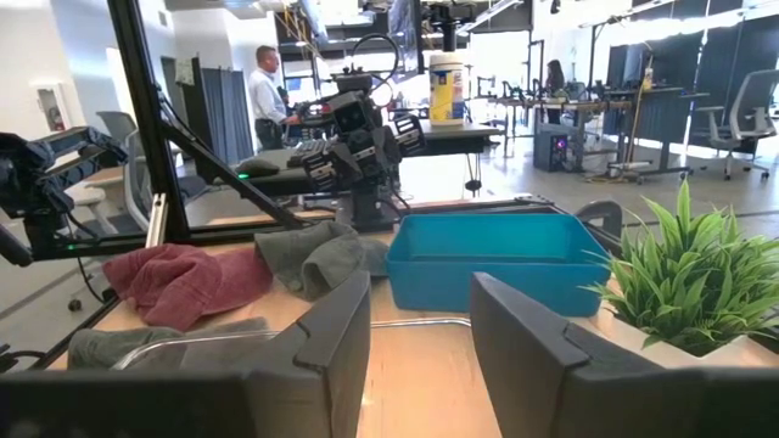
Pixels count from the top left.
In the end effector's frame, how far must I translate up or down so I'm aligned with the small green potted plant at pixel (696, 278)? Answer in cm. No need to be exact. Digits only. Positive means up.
-8

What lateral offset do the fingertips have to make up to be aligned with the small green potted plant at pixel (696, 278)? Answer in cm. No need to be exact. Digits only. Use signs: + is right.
21

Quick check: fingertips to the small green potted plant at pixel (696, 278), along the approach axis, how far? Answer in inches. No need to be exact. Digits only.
6

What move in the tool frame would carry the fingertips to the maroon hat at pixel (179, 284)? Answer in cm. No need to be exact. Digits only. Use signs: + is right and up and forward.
-26, -18, 32

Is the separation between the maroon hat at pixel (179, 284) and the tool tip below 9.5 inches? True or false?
False.

